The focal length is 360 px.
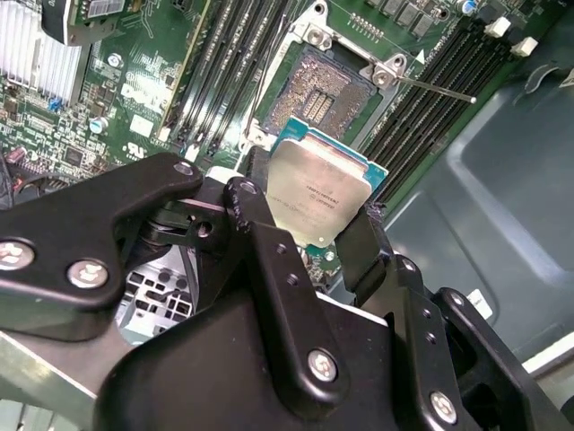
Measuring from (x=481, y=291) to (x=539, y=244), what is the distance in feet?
0.109

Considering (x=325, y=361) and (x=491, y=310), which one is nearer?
(x=325, y=361)

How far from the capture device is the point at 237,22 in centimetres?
19.9

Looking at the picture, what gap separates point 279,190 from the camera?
0.145 meters

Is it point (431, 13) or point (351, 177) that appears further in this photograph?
point (431, 13)

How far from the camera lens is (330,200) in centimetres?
14.6

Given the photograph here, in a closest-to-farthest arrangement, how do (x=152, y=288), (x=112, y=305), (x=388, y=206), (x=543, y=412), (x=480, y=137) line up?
(x=112, y=305) < (x=543, y=412) < (x=480, y=137) < (x=388, y=206) < (x=152, y=288)

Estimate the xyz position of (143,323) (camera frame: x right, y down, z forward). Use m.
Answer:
(-0.091, 0.070, 0.225)

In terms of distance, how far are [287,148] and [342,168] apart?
0.023m

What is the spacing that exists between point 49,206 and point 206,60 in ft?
0.545

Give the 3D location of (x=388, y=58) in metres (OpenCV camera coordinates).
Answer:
(0.061, -0.091, 0.209)

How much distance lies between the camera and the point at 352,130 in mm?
233

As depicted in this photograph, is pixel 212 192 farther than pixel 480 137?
No

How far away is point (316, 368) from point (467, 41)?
213 millimetres

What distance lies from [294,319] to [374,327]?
32 mm

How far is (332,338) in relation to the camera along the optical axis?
0.224 ft

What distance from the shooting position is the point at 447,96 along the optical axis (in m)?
0.217

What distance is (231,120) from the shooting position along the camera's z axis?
0.230 m

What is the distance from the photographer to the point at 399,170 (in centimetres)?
24.8

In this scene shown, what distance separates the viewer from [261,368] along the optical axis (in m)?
0.063

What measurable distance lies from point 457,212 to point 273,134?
0.404 feet

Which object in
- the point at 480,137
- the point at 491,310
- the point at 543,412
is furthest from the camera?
the point at 480,137

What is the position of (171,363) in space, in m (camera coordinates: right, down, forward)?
(-0.018, 0.024, 0.056)
